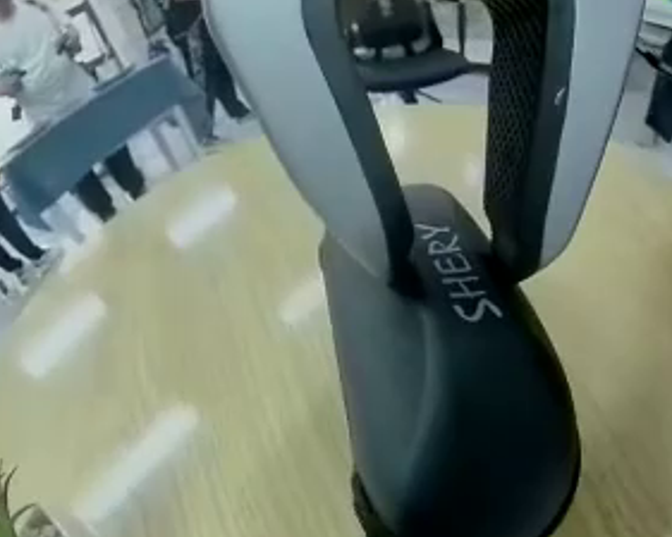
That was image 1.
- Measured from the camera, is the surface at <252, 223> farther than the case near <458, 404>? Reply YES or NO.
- YES
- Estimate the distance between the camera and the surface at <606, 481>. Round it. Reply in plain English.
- From the viewpoint of this photo, the surface at <606, 481> is 10 centimetres away.
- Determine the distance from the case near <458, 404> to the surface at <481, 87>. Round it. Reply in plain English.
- Measured point to point, the case near <458, 404> and the surface at <481, 87> are 309 centimetres apart.
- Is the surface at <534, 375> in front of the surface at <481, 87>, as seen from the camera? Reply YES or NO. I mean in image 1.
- YES
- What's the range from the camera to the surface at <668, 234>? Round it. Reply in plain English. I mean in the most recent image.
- The surface at <668, 234> is at a depth of 19 centimetres.
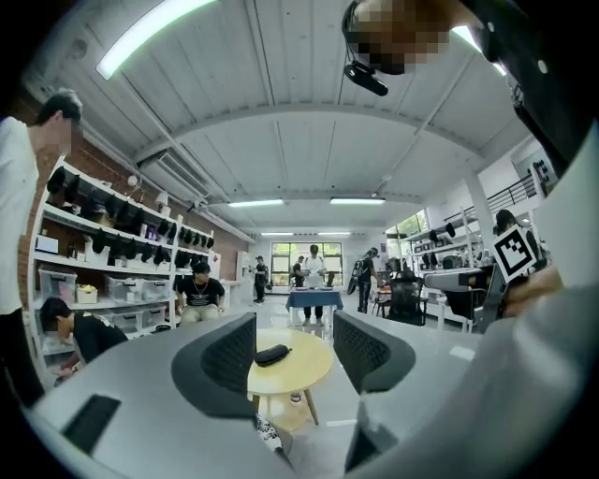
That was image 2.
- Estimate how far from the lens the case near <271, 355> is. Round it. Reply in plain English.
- Along the camera's viewing axis, the case near <271, 355> is 52 centimetres out.
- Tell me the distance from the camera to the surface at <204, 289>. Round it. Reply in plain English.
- The distance from the camera to the surface at <204, 289> comes out to 169 centimetres.
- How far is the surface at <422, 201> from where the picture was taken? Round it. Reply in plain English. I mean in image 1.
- The surface at <422, 201> sits 14 centimetres from the camera.
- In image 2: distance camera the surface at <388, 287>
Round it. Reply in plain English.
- As far as I can tell, the surface at <388, 287> is 298 centimetres from the camera.
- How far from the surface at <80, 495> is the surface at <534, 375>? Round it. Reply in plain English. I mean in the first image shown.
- The real-world distance between the surface at <534, 375> and the surface at <80, 495> is approximately 23 centimetres.
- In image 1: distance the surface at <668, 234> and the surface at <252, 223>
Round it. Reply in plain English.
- The actual distance between the surface at <668, 234> and the surface at <252, 223> is close to 29 centimetres.
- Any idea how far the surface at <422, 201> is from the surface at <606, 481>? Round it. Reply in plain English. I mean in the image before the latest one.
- Measured point to point, the surface at <422, 201> and the surface at <606, 481> are 13 centimetres apart.
